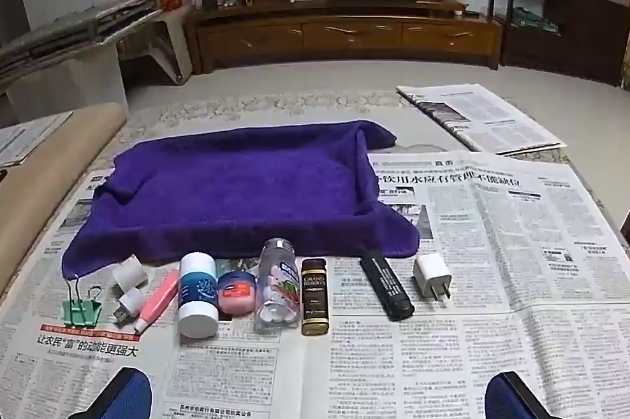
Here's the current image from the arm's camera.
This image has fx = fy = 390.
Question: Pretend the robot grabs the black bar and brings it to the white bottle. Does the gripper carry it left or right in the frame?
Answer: left

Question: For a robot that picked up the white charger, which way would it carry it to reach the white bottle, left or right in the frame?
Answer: left

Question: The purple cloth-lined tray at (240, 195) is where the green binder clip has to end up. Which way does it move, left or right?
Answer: right

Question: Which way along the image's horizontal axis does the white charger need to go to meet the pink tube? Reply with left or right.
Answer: left

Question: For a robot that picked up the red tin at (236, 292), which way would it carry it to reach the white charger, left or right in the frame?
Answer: right

